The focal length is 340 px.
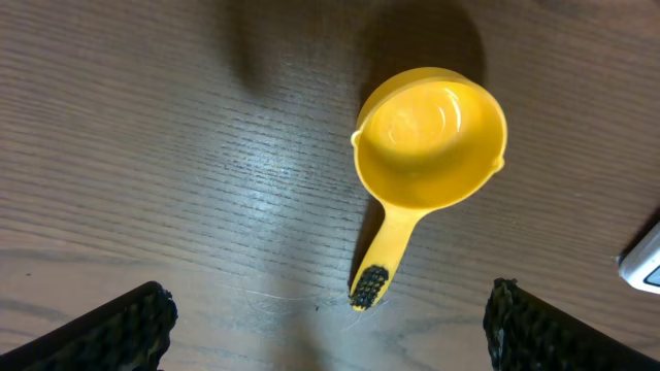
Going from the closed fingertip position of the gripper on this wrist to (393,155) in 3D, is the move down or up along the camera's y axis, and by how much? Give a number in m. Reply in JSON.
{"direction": "up", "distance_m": 0.050}

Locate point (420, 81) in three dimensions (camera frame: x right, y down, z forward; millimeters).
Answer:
(33, -39, 126)

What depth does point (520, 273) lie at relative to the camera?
0.214 meters

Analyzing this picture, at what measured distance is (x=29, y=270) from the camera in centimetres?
20.0

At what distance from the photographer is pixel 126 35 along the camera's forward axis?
14.7 cm

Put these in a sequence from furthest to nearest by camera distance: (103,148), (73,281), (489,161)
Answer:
(73,281) → (103,148) → (489,161)

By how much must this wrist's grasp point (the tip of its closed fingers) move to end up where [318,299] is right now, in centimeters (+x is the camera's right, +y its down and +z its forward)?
(-0.9, 4.0, 12.2)

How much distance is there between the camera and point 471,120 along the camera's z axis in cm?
15.4

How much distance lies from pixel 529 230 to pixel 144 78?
225 millimetres

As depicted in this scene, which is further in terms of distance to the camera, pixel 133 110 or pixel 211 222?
pixel 211 222

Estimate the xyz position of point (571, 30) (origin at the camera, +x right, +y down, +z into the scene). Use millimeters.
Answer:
(110, -72, 153)

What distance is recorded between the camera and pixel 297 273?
20.8 centimetres

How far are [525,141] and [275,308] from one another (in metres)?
0.179

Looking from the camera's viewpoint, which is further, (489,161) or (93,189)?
(93,189)

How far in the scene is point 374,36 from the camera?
0.152 m

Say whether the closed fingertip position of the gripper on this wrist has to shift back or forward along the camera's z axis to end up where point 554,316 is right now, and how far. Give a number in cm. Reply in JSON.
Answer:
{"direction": "back", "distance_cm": 2.0}

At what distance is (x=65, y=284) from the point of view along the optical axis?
20.5 cm

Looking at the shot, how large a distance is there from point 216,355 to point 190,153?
0.499 feet

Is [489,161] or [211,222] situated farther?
[211,222]

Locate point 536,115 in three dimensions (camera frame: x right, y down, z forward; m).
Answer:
(0.104, -0.036, 0.170)

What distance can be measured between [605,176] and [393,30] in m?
0.146

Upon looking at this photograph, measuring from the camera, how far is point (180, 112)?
163 millimetres

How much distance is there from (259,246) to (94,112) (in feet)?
0.356

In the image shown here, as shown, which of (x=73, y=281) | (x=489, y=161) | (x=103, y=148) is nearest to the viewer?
(x=489, y=161)

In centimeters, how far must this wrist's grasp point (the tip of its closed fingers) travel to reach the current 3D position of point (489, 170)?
9.8

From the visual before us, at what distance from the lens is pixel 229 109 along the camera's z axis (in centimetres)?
16.3
